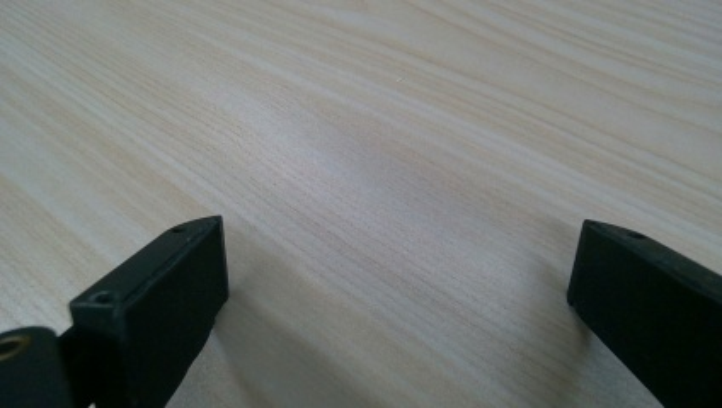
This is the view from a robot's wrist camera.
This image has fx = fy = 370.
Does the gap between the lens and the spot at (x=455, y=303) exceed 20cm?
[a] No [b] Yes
a
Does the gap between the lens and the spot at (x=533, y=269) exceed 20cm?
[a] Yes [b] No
b
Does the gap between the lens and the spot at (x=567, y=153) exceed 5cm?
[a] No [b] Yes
b
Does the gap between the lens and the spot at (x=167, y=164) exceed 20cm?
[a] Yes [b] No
b
